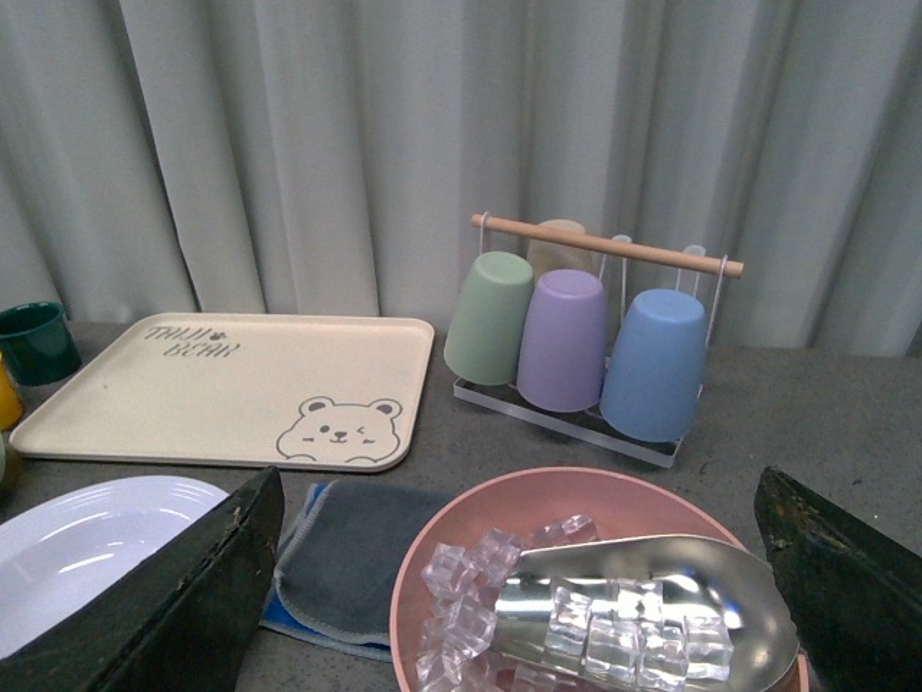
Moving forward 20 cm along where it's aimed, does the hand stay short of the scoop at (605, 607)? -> No
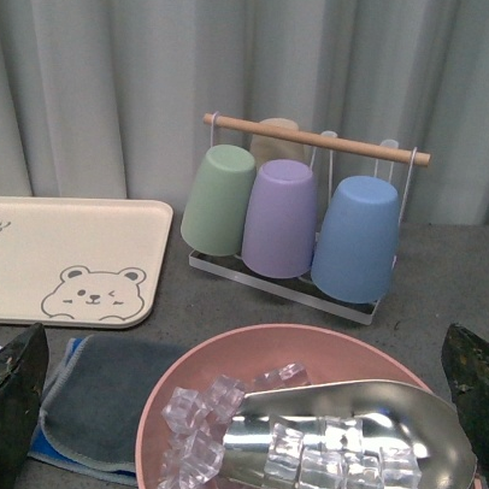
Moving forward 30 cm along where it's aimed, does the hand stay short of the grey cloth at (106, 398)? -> No
